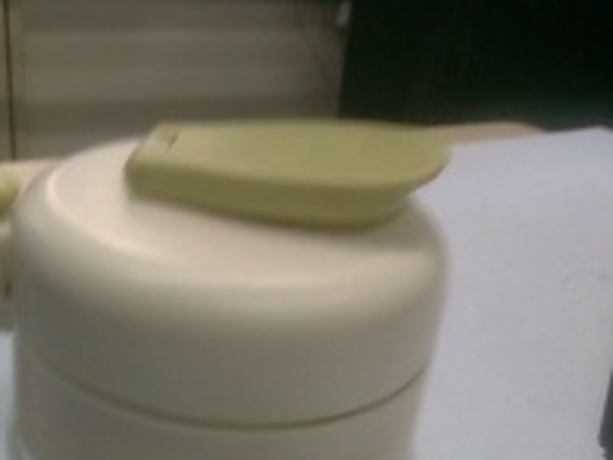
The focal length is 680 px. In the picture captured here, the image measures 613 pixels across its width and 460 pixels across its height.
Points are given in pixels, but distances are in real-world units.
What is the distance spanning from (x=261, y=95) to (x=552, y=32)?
702mm

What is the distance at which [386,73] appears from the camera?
5.499 ft

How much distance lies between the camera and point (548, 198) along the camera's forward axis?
0.525 m

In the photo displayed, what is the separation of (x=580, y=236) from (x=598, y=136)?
28.2cm

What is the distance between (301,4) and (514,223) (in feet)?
4.510

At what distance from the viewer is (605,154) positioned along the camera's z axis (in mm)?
650

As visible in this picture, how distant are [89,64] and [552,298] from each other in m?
1.359

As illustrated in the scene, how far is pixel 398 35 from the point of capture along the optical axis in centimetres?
163.2

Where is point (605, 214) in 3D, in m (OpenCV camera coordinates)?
(0.207, -0.010, 0.509)

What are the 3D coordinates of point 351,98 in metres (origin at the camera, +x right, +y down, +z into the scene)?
(0.107, -0.330, 1.786)

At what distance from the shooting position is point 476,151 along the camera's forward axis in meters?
0.607

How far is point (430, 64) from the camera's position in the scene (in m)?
1.569

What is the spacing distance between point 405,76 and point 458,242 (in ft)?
4.135

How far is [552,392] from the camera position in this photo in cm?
29.6

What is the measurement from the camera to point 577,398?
29.4cm

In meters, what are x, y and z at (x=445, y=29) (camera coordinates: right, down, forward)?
(0.287, -0.420, 1.521)

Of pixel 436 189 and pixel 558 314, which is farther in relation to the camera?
pixel 436 189

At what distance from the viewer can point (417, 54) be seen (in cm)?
159.3

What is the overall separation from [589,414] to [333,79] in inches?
63.64
